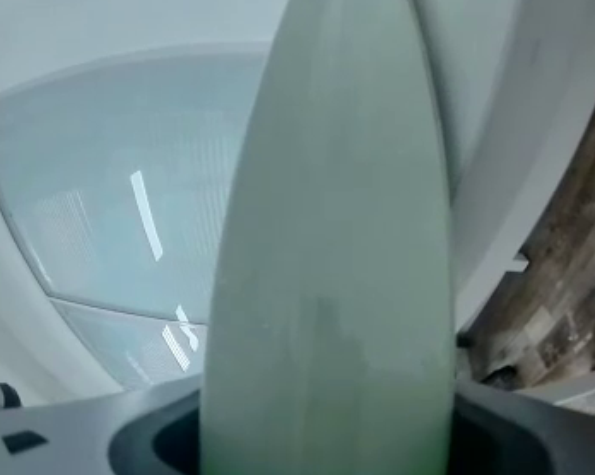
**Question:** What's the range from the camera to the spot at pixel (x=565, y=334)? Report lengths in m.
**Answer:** 0.533 m

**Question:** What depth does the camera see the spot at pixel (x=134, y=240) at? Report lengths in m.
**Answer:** 0.965 m

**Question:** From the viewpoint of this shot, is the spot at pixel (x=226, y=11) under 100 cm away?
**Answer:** yes

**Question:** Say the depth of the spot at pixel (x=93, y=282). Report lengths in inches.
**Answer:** 45.4 in

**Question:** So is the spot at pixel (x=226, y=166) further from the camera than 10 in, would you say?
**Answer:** yes

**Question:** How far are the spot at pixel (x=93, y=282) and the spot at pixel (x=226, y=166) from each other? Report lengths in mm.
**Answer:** 1013 mm

